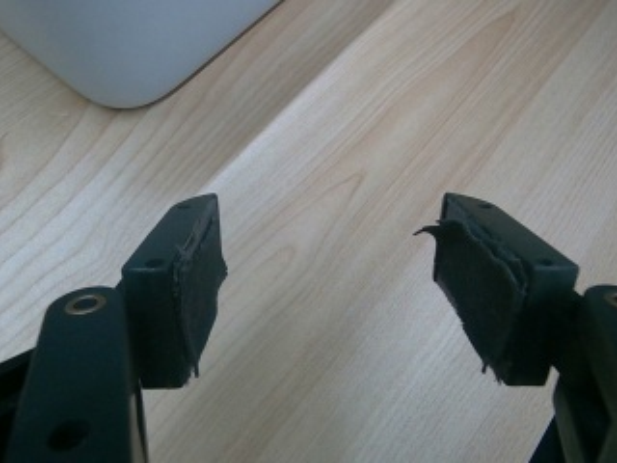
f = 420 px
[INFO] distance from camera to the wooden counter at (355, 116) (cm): 20.9
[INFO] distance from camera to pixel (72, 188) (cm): 18.1
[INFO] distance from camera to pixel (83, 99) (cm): 19.6
